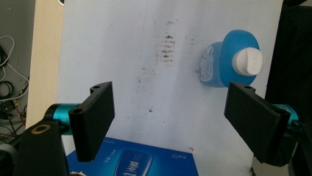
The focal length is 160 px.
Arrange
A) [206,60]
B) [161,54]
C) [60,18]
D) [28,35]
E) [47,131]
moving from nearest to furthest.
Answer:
[47,131]
[206,60]
[161,54]
[60,18]
[28,35]

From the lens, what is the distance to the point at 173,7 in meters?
0.370

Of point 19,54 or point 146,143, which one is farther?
point 19,54

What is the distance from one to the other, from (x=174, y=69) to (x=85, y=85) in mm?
226

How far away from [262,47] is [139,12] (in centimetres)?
29.6

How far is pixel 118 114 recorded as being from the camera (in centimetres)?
39.6

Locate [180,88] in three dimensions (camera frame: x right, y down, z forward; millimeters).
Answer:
(58, 1, 380)

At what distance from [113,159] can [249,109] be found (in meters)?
0.290

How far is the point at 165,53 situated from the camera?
0.378 m

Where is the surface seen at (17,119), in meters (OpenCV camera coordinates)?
(-1.023, 0.230, 1.168)

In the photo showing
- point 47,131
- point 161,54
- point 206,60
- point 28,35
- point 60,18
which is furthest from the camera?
point 28,35

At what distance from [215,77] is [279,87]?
0.883 ft

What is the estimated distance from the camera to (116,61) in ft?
1.275

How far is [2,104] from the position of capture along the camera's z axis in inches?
45.89

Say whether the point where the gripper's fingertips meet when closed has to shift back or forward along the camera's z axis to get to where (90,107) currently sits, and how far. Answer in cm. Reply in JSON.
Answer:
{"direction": "back", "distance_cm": 3.9}

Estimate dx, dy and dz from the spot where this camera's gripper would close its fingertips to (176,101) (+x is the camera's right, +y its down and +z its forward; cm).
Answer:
(4.0, 2.5, 26.9)

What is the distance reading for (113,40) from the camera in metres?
0.386

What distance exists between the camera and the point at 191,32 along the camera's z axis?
37.0cm

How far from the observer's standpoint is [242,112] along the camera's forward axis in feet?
0.292

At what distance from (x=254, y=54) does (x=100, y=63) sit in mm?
328

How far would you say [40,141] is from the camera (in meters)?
0.057

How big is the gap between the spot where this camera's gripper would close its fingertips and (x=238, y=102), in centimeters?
4.4

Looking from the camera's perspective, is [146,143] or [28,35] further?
[28,35]

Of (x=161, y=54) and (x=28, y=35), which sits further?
(x=28, y=35)

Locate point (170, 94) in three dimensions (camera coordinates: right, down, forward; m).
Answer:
(0.034, 0.017, 0.383)

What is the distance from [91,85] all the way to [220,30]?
1.101 feet

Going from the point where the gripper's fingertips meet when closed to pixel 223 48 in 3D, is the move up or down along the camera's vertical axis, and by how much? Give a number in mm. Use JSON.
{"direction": "up", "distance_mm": 61}
